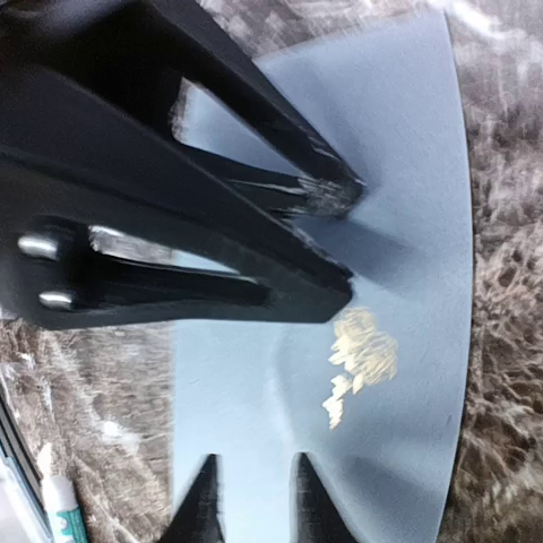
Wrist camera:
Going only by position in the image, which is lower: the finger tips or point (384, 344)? the finger tips
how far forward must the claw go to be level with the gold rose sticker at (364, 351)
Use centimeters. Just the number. 2.3
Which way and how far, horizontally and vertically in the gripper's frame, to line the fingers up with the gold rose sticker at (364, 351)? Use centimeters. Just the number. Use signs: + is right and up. 3.0, 2.2
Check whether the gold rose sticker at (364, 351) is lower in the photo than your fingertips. no
